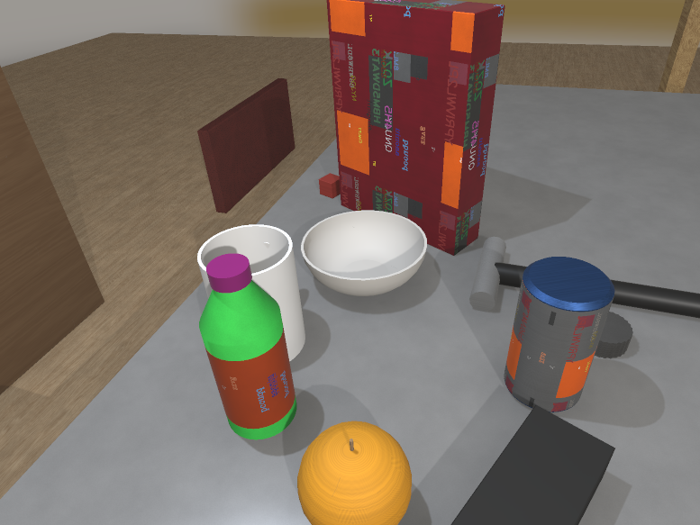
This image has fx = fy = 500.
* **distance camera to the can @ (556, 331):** 0.371 meters
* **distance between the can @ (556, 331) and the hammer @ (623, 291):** 0.195 meters
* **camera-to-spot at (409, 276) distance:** 0.535 meters
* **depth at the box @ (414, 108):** 0.558 meters
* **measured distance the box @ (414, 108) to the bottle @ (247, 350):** 0.342 meters
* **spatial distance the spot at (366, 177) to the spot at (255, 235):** 0.233 meters
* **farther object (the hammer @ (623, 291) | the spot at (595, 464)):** the hammer @ (623, 291)
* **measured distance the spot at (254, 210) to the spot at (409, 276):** 1.724 meters
